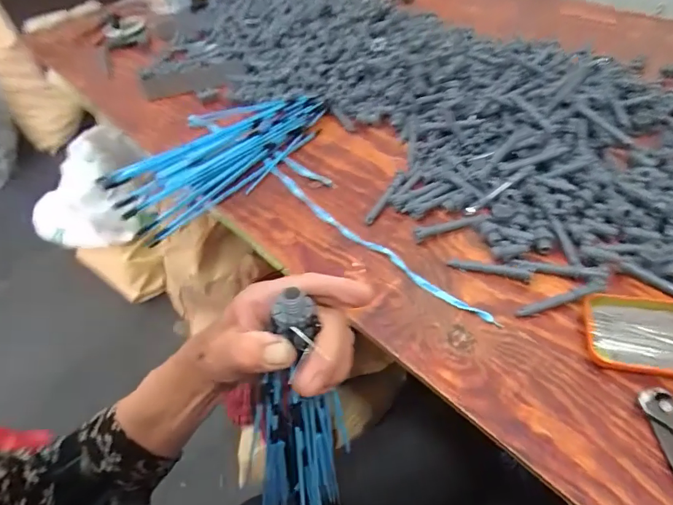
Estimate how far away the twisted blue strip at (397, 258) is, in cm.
51.4
